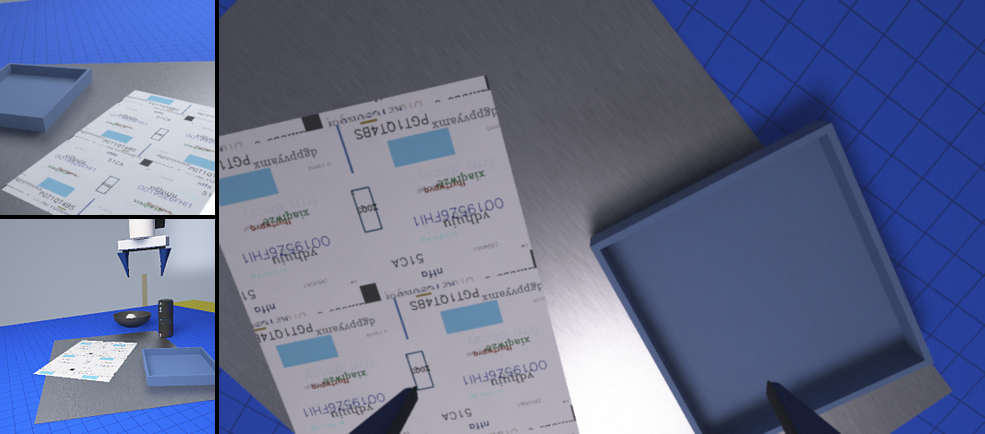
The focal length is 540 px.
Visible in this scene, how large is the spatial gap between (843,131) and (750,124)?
0.061m

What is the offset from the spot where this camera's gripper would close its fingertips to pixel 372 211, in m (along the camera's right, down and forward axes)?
(-0.153, -0.051, 0.221)

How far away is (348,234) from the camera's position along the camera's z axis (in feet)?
1.221

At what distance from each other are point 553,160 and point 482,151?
0.048 m

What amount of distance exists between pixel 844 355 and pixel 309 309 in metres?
0.386

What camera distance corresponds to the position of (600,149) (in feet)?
1.178

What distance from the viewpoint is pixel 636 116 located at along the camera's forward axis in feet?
1.162

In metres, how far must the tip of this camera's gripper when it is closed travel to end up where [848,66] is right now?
0.295

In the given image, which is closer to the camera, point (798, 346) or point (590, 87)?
point (590, 87)

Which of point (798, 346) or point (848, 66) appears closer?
point (848, 66)

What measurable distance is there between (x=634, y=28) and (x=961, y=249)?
0.896 feet

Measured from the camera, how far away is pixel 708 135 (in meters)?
0.357

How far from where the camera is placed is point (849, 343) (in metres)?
0.389

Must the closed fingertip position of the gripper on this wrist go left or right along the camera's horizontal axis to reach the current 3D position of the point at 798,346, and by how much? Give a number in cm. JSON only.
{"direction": "right", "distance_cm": 14.5}

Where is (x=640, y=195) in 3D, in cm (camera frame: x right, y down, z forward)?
(2.6, -1.4, 36.7)

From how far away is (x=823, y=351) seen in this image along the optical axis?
391mm

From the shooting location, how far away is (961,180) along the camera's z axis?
0.366 m

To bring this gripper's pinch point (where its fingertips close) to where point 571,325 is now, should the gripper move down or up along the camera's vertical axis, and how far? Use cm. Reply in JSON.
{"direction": "down", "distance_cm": 3.0}

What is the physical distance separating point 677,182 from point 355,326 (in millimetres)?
251

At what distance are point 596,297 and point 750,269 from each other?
0.110m

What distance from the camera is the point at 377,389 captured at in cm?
40.0

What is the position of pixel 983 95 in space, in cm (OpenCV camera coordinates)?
(24.9, -7.9, 35.3)

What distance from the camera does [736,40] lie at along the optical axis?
34.4cm

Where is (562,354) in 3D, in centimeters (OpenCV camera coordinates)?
(-2.9, 10.0, 39.4)
